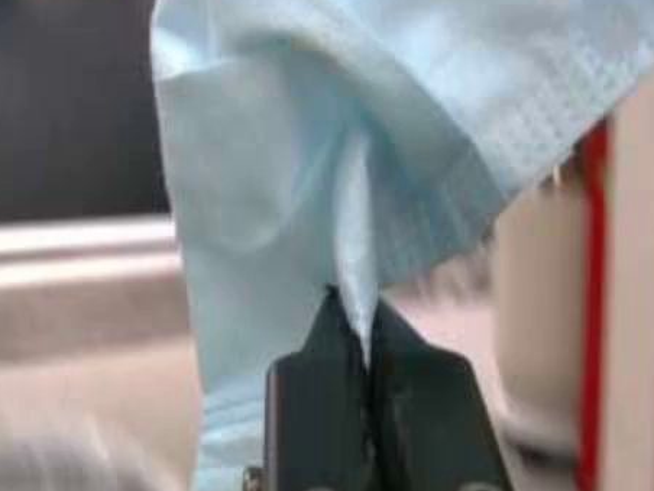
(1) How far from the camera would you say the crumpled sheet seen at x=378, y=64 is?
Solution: 12.6 cm
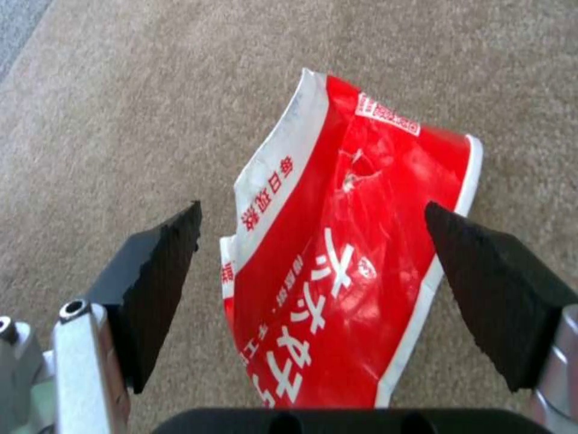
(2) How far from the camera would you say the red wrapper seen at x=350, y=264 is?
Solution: 14.7 cm
